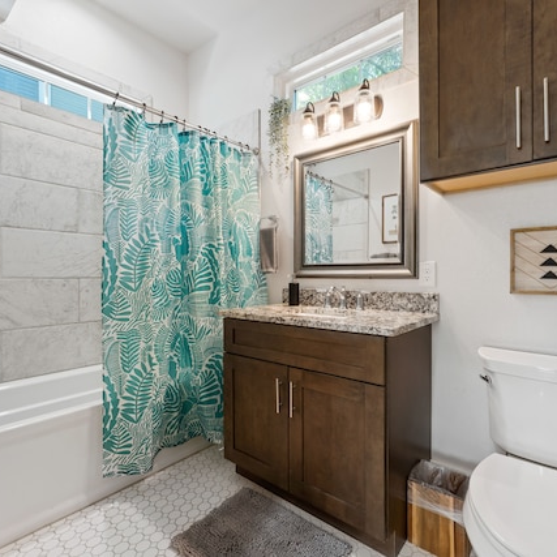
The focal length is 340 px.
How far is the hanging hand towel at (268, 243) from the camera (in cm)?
224.8
